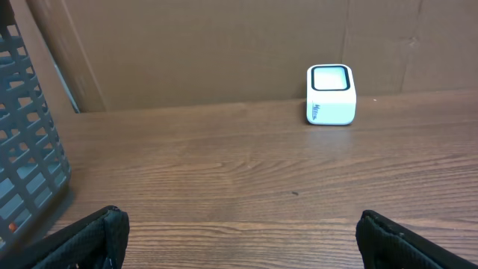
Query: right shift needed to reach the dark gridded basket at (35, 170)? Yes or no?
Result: no
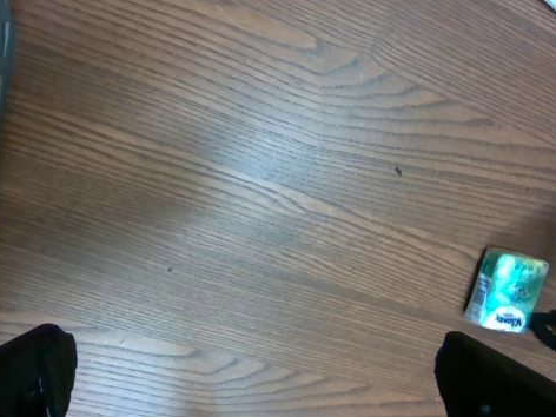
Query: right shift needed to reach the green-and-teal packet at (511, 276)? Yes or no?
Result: yes
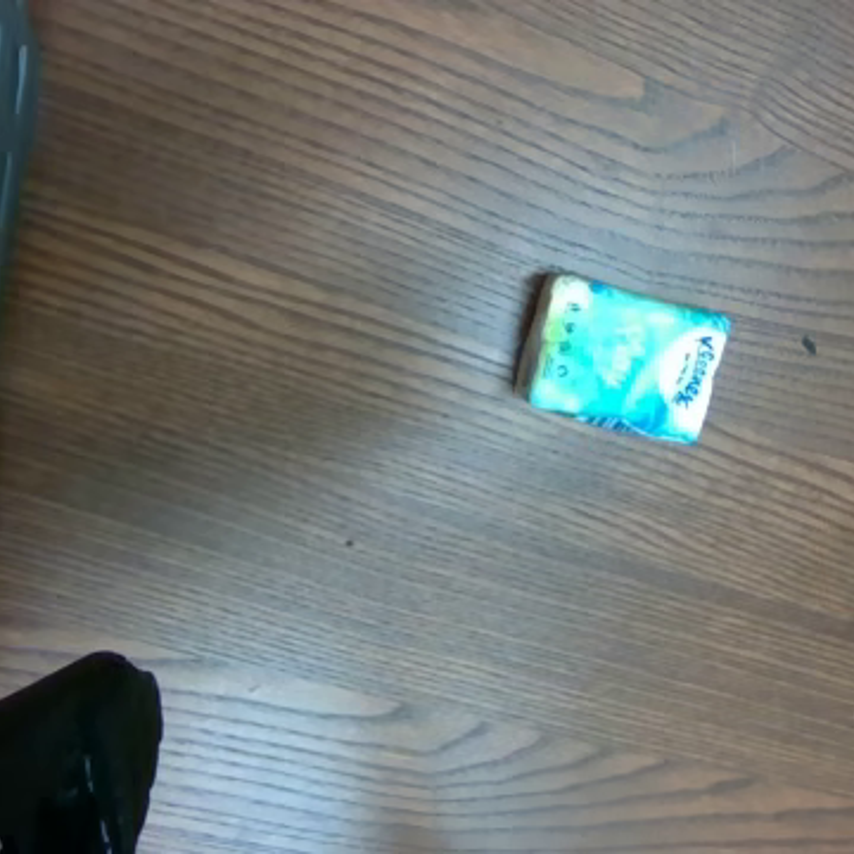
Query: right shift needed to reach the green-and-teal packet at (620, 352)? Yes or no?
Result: yes
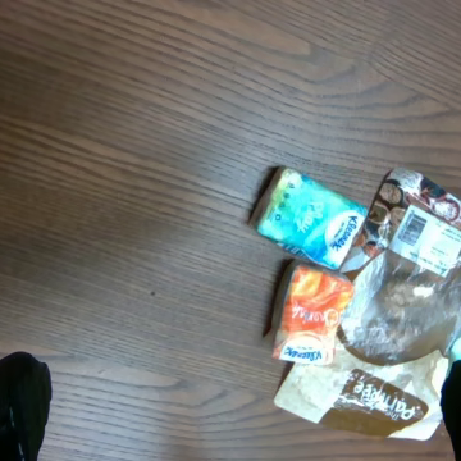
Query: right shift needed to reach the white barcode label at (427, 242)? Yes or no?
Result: yes
